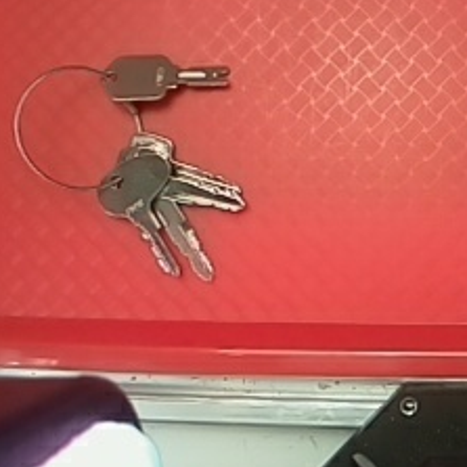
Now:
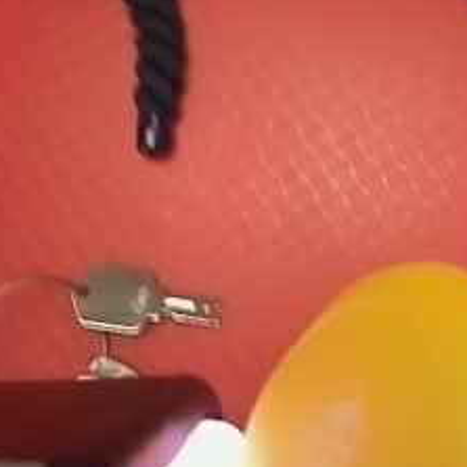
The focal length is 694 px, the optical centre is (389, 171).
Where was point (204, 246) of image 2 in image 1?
[203, 27]
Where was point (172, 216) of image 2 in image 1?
[173, 9]
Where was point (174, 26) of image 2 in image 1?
out of view
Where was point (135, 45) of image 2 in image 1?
out of view
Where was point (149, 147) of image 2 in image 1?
out of view
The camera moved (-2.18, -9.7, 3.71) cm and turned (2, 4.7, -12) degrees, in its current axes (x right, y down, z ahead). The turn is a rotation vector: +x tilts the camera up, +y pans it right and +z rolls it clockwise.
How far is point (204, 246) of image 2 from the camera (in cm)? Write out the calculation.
Same point in image 1: (203, 27)
Lens distortion: small
Without the rotation = (203, 27) rotated by (-2, -4.7, 12) degrees = (175, 7)
Parallax in y = 7 − 246 = -239 px
Pixels from centre = 7 − 171 = -164 px
Depth = (focal length × move down − pixels from centre × move ahead) ÷ parallax = (694 × (-9.7) − (-164) × 3.71) ÷ (-239) = (-6731.8 − (-608.44)) ÷ (-239) = -6123.36 ÷ (-239) = 25.6 cm
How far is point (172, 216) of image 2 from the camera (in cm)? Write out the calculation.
Same point in image 1: (173, 9)
Lens distortion: small
Without the rotation = (173, 9) rotated by (-2, -4.7, 12) degrees = (149, -18)
Parallax in y = -18 − 216 = -234 px
Pixels from centre = -18 − 171 = -189 px
Depth = (focal length × move down − pixels from centre × move ahead) ÷ parallax = (694 × (-9.7) − (-189) × 3.71) ÷ (-234) = (-6731.8 − (-701.19)) ÷ (-234) = -6030.61 ÷ (-234) = 25.8 cm
